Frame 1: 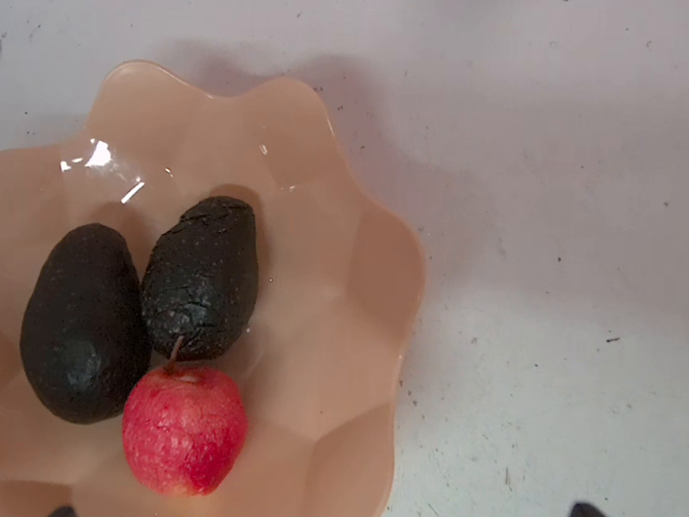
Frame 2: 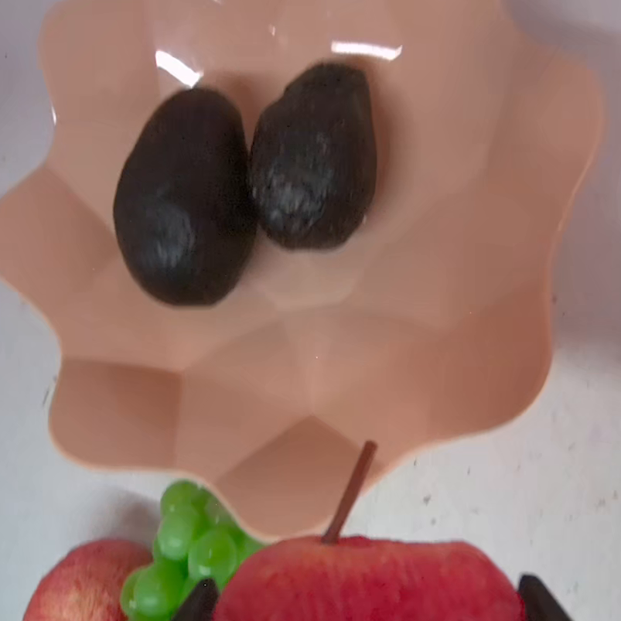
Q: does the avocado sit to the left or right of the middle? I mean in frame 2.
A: left
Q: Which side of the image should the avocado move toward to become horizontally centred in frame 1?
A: right
